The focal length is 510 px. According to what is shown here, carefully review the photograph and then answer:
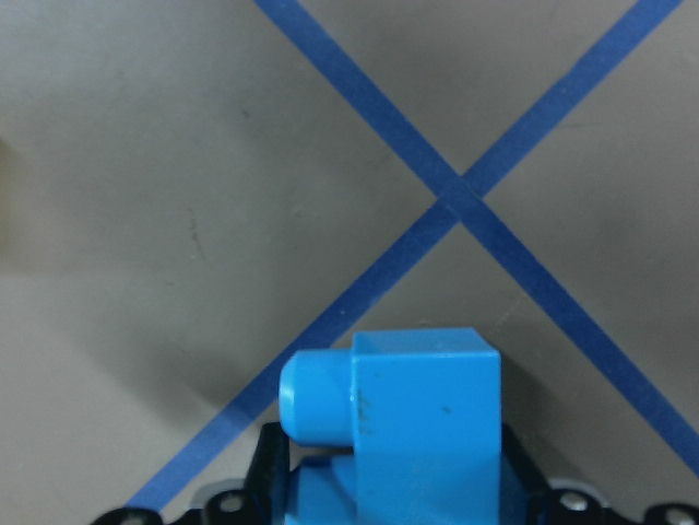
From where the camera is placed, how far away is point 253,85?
16.0cm

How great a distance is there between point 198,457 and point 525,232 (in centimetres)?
13.2

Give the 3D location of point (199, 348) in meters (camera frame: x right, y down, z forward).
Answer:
(-0.050, 0.027, 0.166)

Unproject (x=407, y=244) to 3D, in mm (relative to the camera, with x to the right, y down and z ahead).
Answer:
(18, -7, 165)

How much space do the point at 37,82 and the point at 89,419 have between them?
110 millimetres

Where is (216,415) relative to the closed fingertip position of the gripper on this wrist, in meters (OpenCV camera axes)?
(-0.057, -0.008, 0.008)

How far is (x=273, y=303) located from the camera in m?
0.166

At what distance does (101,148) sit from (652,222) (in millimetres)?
180

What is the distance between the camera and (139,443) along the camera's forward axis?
168 millimetres

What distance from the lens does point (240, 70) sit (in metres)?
0.160

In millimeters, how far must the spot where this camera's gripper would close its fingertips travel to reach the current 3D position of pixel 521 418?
46

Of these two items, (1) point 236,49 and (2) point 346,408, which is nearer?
(2) point 346,408

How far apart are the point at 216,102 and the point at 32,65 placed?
0.193 feet

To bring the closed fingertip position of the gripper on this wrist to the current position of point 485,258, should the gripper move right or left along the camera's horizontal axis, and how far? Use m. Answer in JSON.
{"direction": "right", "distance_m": 0.031}

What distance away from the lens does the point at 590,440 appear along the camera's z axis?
6.74 inches

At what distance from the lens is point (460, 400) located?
130 millimetres

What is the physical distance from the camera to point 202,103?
6.32 inches

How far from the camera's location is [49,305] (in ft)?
0.540

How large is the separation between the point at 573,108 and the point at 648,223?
0.045 metres

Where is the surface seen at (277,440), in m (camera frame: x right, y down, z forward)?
(-0.021, 0.050, 0.143)

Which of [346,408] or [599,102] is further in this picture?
[599,102]

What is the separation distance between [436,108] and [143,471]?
15.4cm

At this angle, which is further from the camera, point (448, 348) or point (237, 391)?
point (237, 391)

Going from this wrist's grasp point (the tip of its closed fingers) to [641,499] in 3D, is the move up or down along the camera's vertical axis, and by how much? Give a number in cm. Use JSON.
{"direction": "down", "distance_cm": 2.3}

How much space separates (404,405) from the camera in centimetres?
13.1
